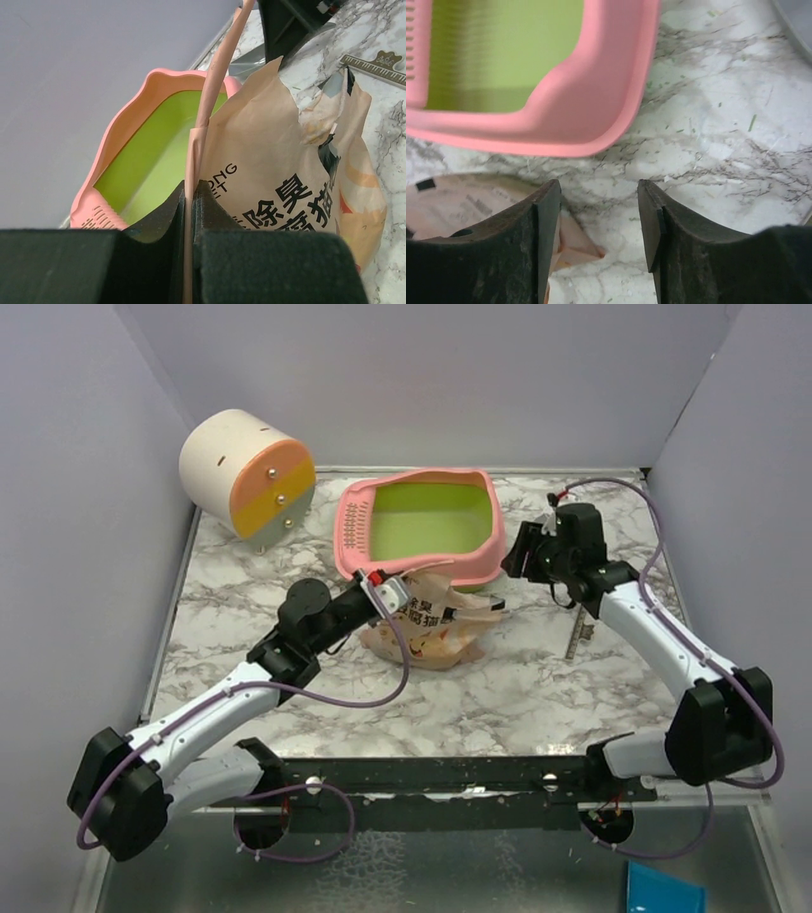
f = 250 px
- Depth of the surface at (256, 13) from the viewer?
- 28.8 inches
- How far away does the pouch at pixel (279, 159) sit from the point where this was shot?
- 6.4 inches
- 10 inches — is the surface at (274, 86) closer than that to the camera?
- yes
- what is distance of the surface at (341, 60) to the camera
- 18.5 inches
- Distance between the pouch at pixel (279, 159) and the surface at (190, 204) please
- 3.2 inches
